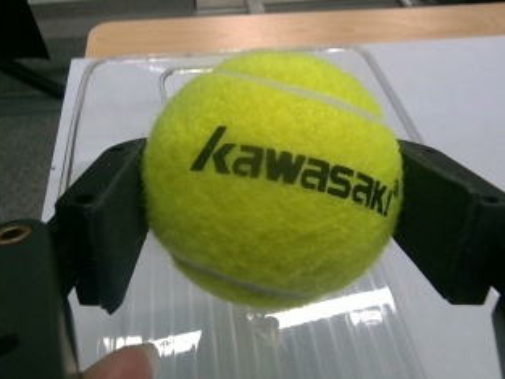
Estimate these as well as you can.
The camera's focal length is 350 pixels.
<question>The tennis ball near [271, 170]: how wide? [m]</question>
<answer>0.051 m.</answer>
